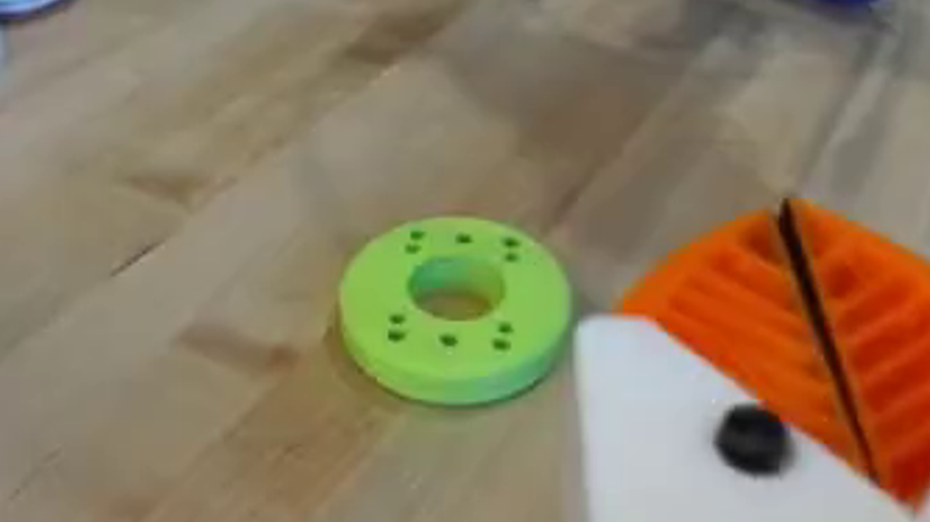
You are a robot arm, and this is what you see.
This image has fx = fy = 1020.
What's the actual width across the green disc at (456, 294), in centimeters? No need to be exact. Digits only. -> 8
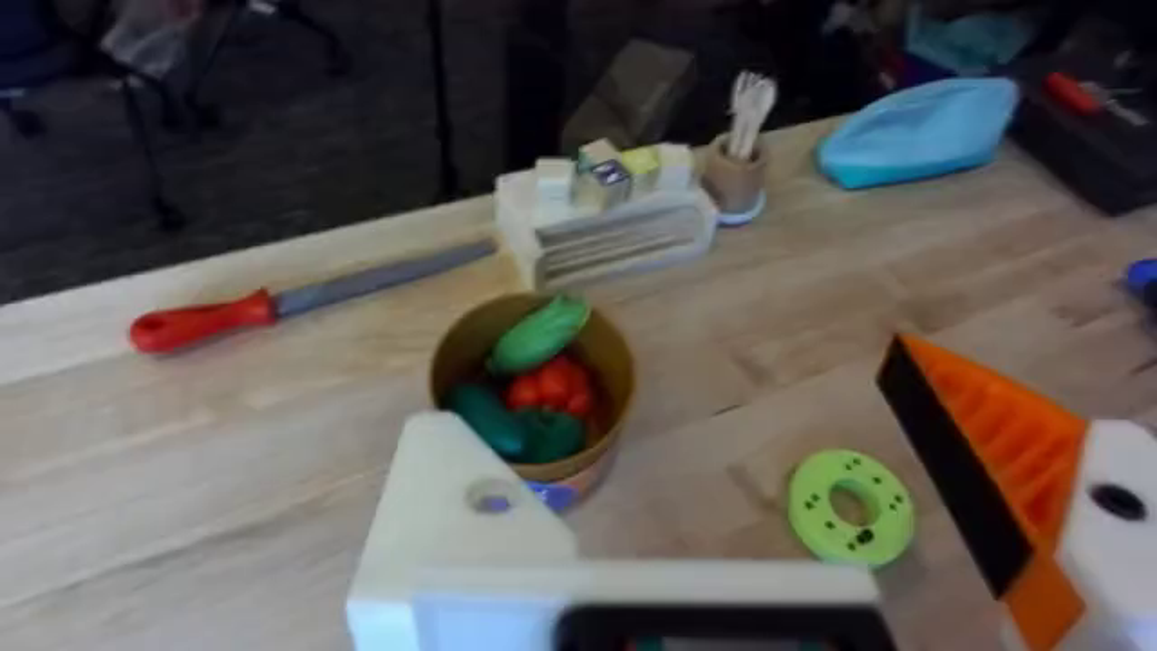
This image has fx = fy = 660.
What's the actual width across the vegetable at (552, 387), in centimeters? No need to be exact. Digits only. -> 4
